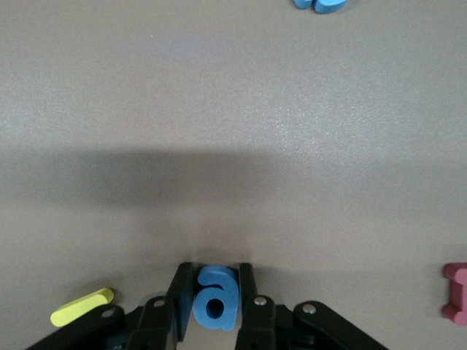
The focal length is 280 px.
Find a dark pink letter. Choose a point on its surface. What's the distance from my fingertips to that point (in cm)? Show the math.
Where the fingertips would meet: at (216, 278), depth ≈ 16.4 cm
Dark pink letter: at (455, 292), depth ≈ 15.1 cm
Ahead = object depth − fingertip depth = 15.1 − 16.4 = -1.3 cm
Right of the fingertips ≈ 13.0 cm
Down from the fingertips ≈ 0.3 cm
Straight-line distance = √(ahead² + right² + down²) = √((-1.3)² + 13.0² + 0.3²) = 13.1 cm
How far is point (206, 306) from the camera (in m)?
0.148
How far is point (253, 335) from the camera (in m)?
0.089
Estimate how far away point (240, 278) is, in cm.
14.0
